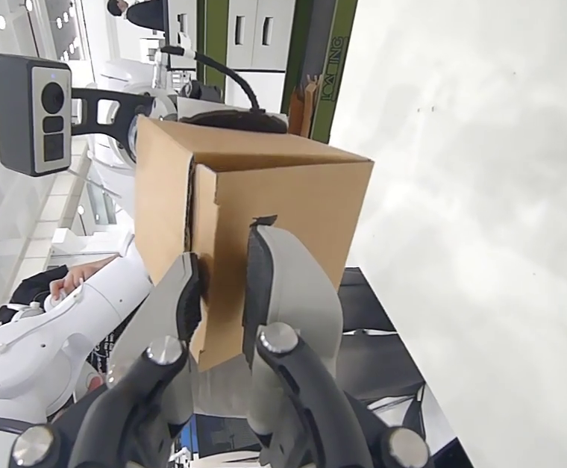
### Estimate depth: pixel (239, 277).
Approximately 13.6 centimetres.

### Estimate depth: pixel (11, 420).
Approximately 36.4 centimetres.

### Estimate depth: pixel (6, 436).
Approximately 32.6 centimetres.

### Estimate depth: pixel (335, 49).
Approximately 90.1 centimetres.

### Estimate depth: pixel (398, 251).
Approximately 46.4 centimetres.

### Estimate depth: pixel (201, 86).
Approximately 22.1 centimetres.

